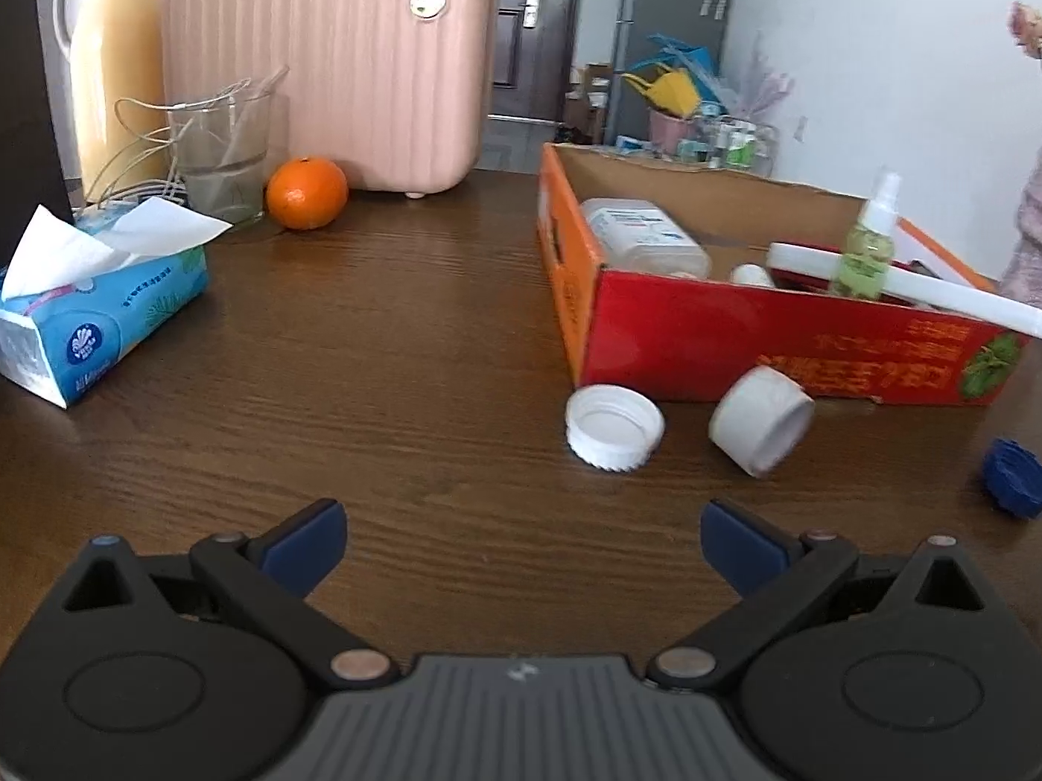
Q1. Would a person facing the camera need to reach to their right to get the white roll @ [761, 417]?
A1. no

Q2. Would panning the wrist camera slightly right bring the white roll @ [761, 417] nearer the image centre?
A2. yes

